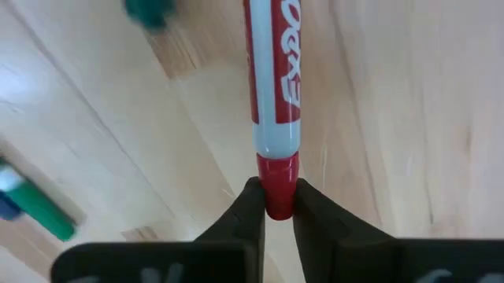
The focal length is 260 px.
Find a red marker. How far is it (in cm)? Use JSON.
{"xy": [274, 102], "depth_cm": 8.1}
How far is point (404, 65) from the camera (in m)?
0.12
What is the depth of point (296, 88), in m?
0.08
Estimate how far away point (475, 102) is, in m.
0.12
